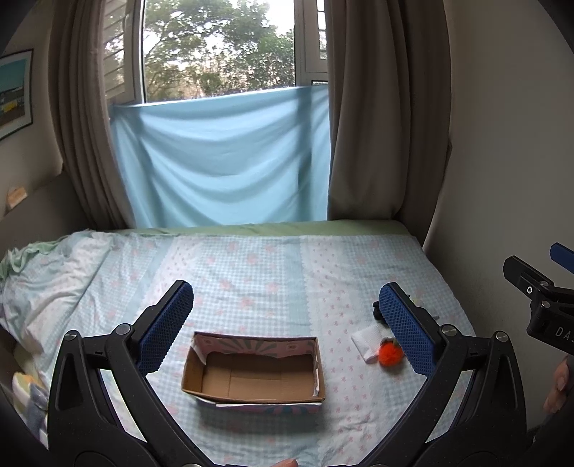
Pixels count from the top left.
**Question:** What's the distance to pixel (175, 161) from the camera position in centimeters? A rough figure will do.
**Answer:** 109 cm

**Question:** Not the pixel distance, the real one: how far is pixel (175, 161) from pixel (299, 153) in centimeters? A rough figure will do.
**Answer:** 68 cm

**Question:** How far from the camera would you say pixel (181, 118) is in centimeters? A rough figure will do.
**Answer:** 98 cm

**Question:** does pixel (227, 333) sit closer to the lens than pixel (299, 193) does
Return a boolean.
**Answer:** true

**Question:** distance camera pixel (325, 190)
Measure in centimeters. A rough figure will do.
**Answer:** 120 cm

